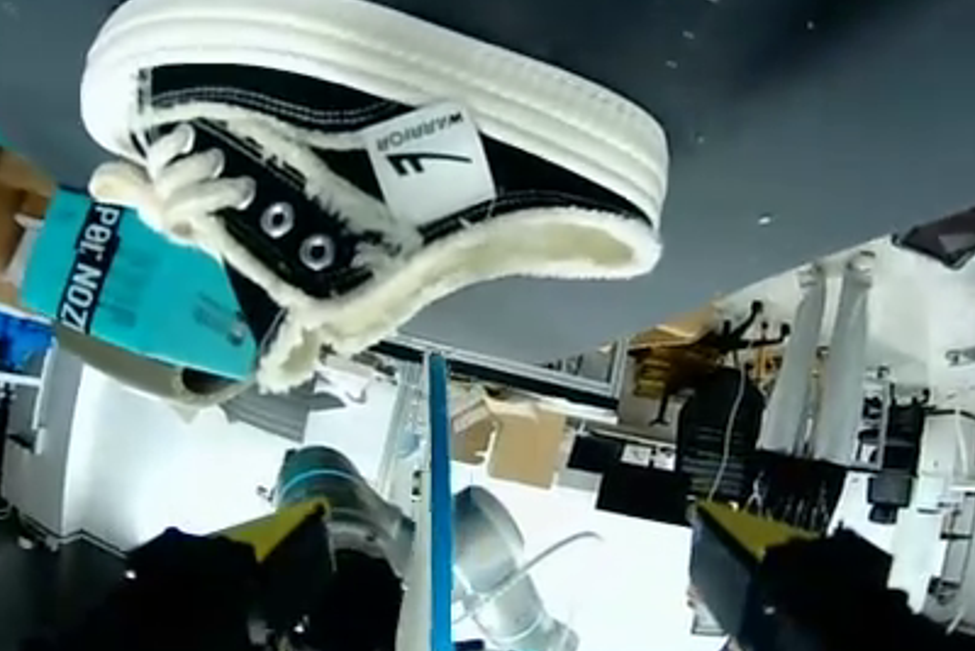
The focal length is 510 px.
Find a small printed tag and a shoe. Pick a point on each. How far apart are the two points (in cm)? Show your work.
Small printed tag: at (430, 157), depth ≈ 15.1 cm
Shoe: at (369, 162), depth ≈ 15.3 cm
Difference in the image plane ≈ 2.0 cm
Depth difference = 15.3 - 15.1 = 0.2 cm
Total distance = sqrt(difference in the image plane^2 + depth difference^2) = sqrt(2.0^2 + 0.2^2) = 2.0 cm
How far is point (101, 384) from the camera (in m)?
2.935
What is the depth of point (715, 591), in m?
0.084
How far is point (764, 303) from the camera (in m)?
2.313
